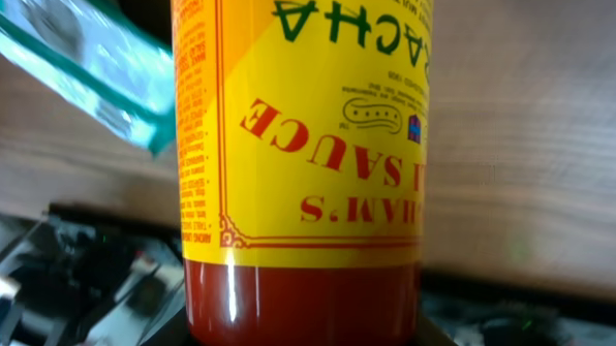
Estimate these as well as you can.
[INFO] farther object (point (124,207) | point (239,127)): point (124,207)
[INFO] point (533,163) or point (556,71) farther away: point (533,163)
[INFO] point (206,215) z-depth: 0.069 m
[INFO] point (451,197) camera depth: 0.265 m
